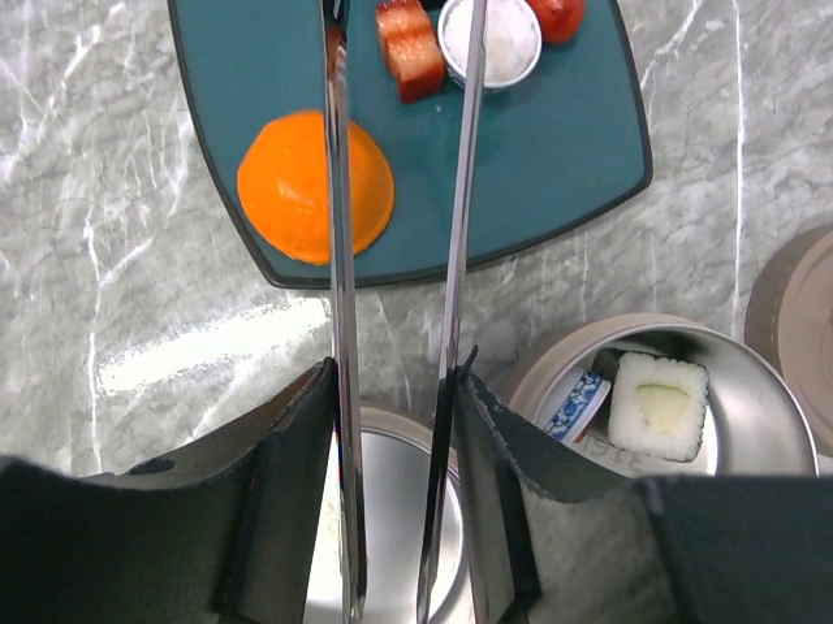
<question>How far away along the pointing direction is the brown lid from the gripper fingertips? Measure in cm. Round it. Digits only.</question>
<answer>7</answer>
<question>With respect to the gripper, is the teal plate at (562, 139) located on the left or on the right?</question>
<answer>right</answer>
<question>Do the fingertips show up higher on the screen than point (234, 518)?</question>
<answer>yes</answer>
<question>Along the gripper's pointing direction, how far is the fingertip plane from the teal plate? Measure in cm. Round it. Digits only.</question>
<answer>12</answer>
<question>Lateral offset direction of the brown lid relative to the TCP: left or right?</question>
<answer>right</answer>
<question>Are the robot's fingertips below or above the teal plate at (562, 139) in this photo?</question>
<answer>below</answer>
